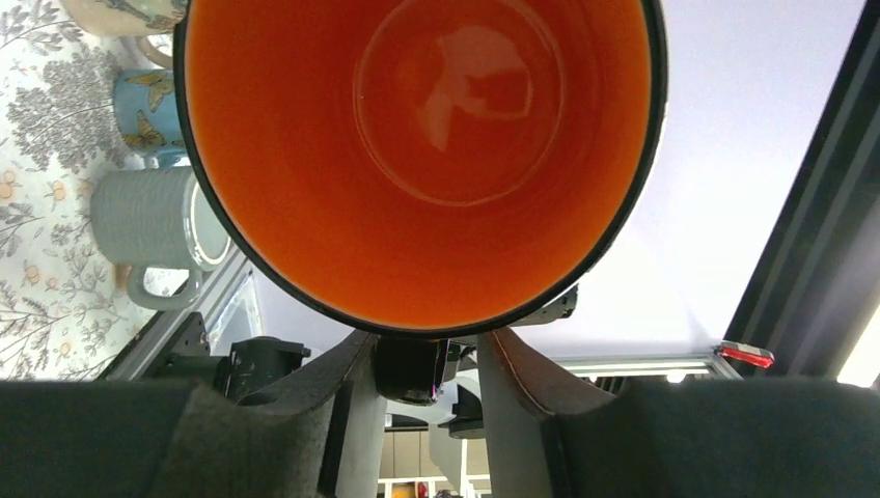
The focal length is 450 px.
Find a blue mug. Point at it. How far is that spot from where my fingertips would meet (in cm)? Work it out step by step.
Where the fingertips would meet: pixel (435, 310), depth: about 14.9 cm
Blue mug: pixel (144, 104), depth: about 41.6 cm
Ahead = object depth - fingertip depth = 41.6 - 14.9 = 26.7 cm
Right of the fingertips: about -27.8 cm
Down from the fingertips: about -16.0 cm
Total distance = sqrt(ahead^2 + right^2 + down^2) = sqrt(26.7^2 + (-27.8)^2 + (-16.0)^2) = 41.7 cm
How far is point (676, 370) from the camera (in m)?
0.927
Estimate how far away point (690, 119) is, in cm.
70.6
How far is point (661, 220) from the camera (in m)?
0.790
